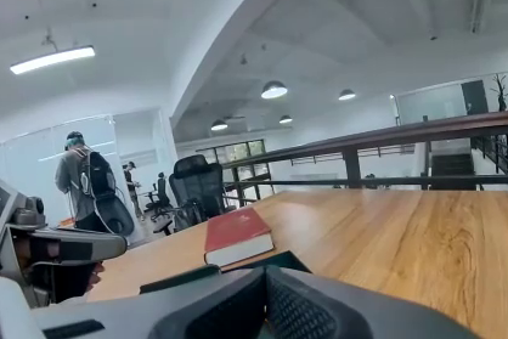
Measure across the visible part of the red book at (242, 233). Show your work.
True size ≈ 15.9 cm
Edge pixels: (206, 246), (266, 226)
Size in the image = √((266 - 206)² + (246 - 226)²) = 63 px
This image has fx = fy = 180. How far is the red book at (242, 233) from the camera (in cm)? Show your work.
Depth = focal length · true size / size in the image = 180 · 15.9 / 63 = 45.4 cm
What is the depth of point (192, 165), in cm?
156.6
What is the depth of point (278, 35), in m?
3.195
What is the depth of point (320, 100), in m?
5.666
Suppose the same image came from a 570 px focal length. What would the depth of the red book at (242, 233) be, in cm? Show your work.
Depth = focal length · true size / size in the image = 570 · 15.9 / 63 = 143.9 cm
